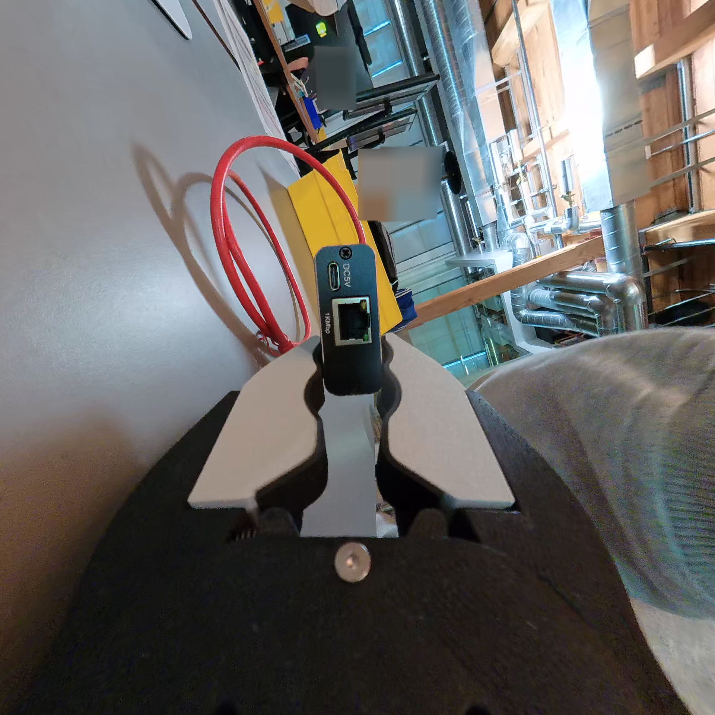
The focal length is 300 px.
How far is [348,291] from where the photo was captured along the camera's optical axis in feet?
0.34

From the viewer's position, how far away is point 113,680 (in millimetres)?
39

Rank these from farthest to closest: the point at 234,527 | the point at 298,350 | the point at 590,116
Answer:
1. the point at 590,116
2. the point at 298,350
3. the point at 234,527

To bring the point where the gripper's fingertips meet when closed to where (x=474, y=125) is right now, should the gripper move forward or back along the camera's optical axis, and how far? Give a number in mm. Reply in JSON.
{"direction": "forward", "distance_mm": 4129}

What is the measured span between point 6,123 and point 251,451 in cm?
12.3

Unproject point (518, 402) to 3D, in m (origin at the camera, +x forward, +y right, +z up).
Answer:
(0.296, 0.159, -0.044)

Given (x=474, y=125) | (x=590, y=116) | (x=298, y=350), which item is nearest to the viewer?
(x=298, y=350)

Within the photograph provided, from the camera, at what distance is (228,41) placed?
454mm

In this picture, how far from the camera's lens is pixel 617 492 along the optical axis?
214 mm

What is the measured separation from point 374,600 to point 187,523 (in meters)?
0.04

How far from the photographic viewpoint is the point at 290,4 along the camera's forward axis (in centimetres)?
433.5

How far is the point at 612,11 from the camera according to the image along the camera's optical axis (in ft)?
6.24

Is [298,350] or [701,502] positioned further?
[701,502]

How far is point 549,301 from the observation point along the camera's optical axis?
3567 mm

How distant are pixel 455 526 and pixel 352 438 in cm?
28.2

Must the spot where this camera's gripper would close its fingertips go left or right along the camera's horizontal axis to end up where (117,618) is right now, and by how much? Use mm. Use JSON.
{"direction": "left", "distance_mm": 36}

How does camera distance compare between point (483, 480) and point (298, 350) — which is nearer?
point (483, 480)

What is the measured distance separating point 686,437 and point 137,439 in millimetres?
293

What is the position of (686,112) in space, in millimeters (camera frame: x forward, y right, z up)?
(2293, 2517, 1871)

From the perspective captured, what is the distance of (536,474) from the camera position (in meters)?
0.07

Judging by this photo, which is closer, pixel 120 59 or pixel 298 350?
pixel 298 350

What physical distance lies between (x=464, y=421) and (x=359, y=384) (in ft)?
0.14

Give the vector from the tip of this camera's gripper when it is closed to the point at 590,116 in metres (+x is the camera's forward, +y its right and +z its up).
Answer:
(1.991, 1.657, 1.710)

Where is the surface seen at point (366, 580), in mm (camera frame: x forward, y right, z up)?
(48, 1, -36)

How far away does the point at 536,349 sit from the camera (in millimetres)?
4125

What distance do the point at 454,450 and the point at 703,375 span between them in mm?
242

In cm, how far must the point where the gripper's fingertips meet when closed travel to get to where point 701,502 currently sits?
22.9
